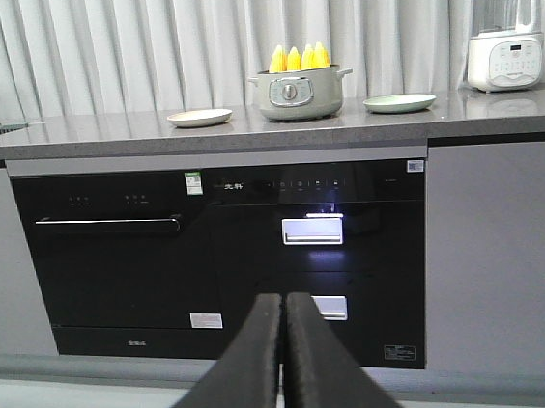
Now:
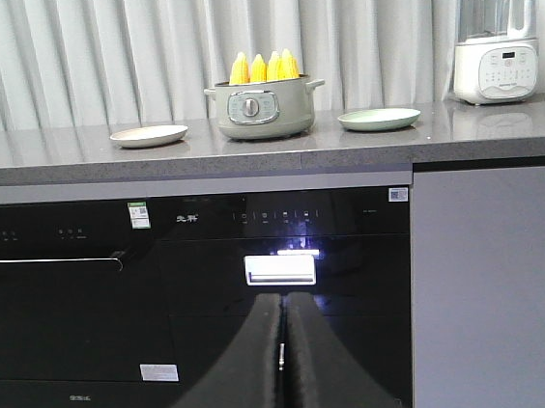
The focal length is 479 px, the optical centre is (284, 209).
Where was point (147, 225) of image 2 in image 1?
[200, 192]
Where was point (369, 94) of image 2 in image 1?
[391, 83]
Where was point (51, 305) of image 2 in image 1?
[116, 261]
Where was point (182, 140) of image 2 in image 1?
[226, 121]
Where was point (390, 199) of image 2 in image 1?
[408, 170]
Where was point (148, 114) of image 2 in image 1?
[192, 101]
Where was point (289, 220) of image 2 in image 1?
[320, 188]
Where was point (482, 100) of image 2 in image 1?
[492, 88]
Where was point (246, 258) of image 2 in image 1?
[283, 221]
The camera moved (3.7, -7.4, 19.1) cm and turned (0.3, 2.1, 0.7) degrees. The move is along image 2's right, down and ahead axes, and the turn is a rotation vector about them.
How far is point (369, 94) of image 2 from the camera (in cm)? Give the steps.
Match in image 1: (391, 83)
Lens distortion: small
Corrected for the turn = (391, 83) rotated by (-0.3, -2.1, -0.7) degrees = (371, 85)
Shift in y = 85 − 94 = -9 px, too small to triangulate
Depth ≈ 154.5 cm
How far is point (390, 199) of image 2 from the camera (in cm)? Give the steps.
Match in image 1: (408, 170)
Lens distortion: small
Corrected for the turn = (408, 170) rotated by (-0.3, -2.1, -0.7) degrees = (389, 171)
Shift in y = 171 − 199 = -28 px
Pixels from centre = 171 − 209 = -38 px
Depth = (focal length × move down − pixels from centre × move ahead) / shift = (479 × (-7.4) − (-38) × 19.1) / (-28) = (-3544.6 − (-725.8)) / (-28) = -2818.8 / (-28) = 100.7 cm
